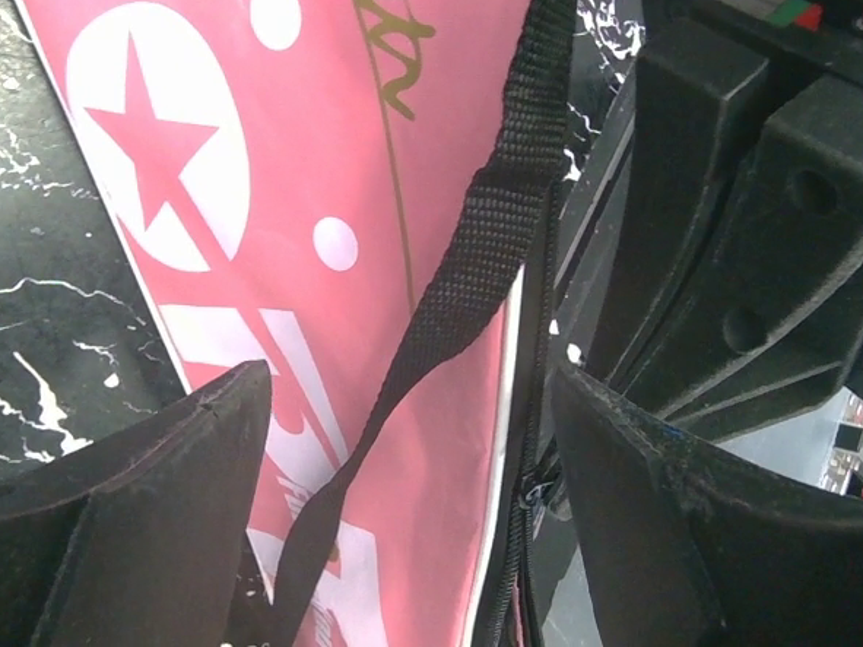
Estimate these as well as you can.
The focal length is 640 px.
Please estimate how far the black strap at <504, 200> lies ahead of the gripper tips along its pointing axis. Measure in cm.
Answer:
1.7
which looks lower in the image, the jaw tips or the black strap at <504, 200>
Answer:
the jaw tips
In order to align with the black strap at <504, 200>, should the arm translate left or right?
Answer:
right
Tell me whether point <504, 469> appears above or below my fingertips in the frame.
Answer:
below
